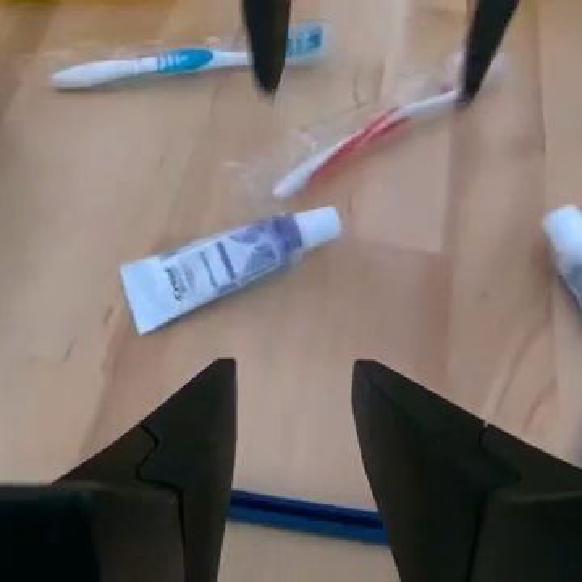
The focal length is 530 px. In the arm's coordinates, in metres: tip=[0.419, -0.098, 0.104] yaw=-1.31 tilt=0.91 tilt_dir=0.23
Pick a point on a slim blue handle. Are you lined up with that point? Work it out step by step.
Slim blue handle: pixel (298, 518)
Spot straight below the gripper: (269, 490)
Offset right in the picture ≈ 0.010 m
Offset up in the picture ≈ -0.010 m
Picture right, in the arm's axes = (cos(yaw), sin(yaw)) = (cos(-1.31), sin(-1.31)) = (0.258, -0.966)
Picture up, in the arm's axes = (-sin(yaw), cos(yaw)) = (0.966, 0.258)
Move = offset right × picture right + offset up × picture up = 0.010 × (0.258, -0.966) + (-0.010) × (0.966, 0.258) = (-0.007, -0.012) m
Target = tip + move = (0.419, -0.098) + (-0.007, -0.012) = (0.412, -0.110) m
Length of the move = √((-0.007)² + (-0.012)²) = 0.014 m
Lined up (within 0.02 m)? 0.014 < 0.02, so yes
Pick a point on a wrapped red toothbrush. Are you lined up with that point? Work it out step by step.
Wrapped red toothbrush: pixel (366, 138)
Spot straight below the gripper: (269, 490)
Offset right in the picture ≈ 0.052 m
Offset up in the picture ≈ 0.171 m
Picture right, in the arm's axes = (cos(yaw), sin(yaw)) = (cos(-1.31), sin(-1.31)) = (0.258, -0.966)
Picture up, in the arm's axes = (-sin(yaw), cos(yaw)) = (0.966, 0.258)
Move = offset right × picture right + offset up × picture up = 0.052 × (0.258, -0.966) + 0.171 × (0.966, 0.258) = (0.179, -0.006) m
Target = tip + move = (0.419, -0.098) + (0.179, -0.006) = (0.598, -0.104) m
Length of the move = √(0.179² + (-0.006)²) = 0.179 m
Lined up (within 0.02 m)? 0.179 ≥ 0.02, so no
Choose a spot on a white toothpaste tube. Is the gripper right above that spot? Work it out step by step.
White toothpaste tube: pixel (231, 265)
Spot straight below the gripper: (269, 490)
Offset right in the picture ≈ -0.016 m
Offset up in the picture ≈ 0.089 m
Picture right, in the arm's axes = (cos(yaw), sin(yaw)) = (cos(-1.31), sin(-1.31)) = (0.258, -0.966)
Picture up, in the arm's axes = (-sin(yaw), cos(yaw)) = (0.966, 0.258)
Move = offset right × picture right + offset up × picture up = -0.016 × (0.258, -0.966) + 0.089 × (0.966, 0.258) = (0.082, 0.038) m
Target = tip + move = (0.419, -0.098) + (0.082, 0.038) = (0.501, -0.060) m
Length of the move = √(0.082² + 0.038²) = 0.090 m
Lined up (within 0.02 m)? 0.090 ≥ 0.02, so no
